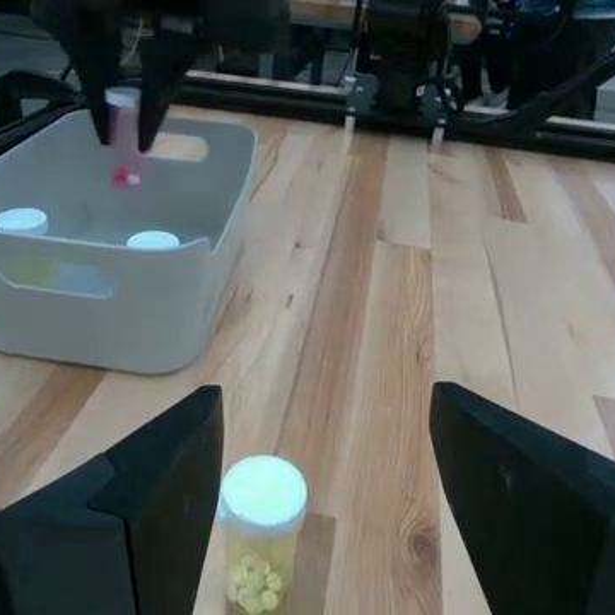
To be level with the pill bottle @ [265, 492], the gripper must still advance 5 centimetres.
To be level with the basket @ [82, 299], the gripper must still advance 16 centimetres.
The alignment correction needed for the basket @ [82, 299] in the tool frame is 11 centimetres to the left and 3 centimetres down.
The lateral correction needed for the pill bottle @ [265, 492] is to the left.
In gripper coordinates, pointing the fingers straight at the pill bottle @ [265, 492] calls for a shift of 2 centimetres to the left and 6 centimetres down.
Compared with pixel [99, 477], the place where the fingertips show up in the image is higher.
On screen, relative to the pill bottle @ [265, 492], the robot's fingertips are higher.
